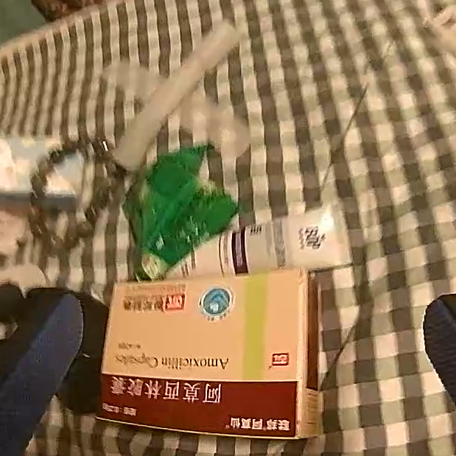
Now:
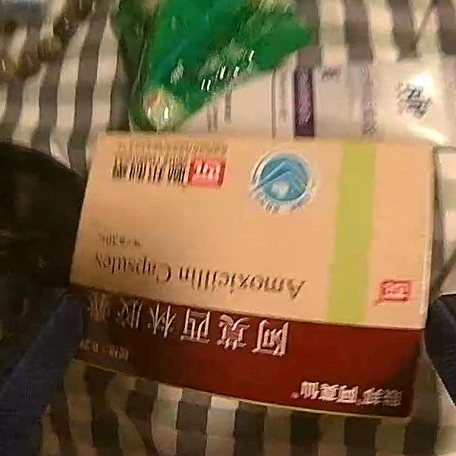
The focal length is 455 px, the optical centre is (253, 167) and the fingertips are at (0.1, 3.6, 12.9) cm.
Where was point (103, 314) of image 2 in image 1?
[120, 389]
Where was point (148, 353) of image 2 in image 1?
[146, 409]
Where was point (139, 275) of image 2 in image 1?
[140, 364]
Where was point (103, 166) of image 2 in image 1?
[118, 303]
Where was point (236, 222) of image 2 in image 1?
[191, 328]
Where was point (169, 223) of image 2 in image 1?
[154, 333]
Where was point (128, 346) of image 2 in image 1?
[135, 406]
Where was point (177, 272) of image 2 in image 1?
[161, 361]
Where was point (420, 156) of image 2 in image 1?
[294, 276]
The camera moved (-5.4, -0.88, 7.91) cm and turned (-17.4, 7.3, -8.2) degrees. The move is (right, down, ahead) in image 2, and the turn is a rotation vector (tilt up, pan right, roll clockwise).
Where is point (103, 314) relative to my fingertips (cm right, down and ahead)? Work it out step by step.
In image 1: (120, 389)
Lens distortion: too large to triangulate
Depth ≈ 12.1 cm
Right of the camera ≈ -4.3 cm
Down from the camera ≈ 4.2 cm
From the fingertips = (right, down, depth) - fingertips = (-4.3, 4.2, 12.1) - (0.1, 3.6, 12.9) = (-4.4, 0.6, -0.8) cm
Between the fingers? maybe
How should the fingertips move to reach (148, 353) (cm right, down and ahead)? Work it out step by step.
In image 1: (146, 409)
Lens distortion: too large to triangulate
Depth ≈ 11.6 cm
Right of the camera ≈ -2.9 cm
Down from the camera ≈ 5.2 cm
From the fingertips = (right, down, depth) - fingertips = (-2.9, 5.2, 11.6) - (0.1, 3.6, 12.9) = (-3.0, 1.6, -1.3) cm
Between the fingers? maybe
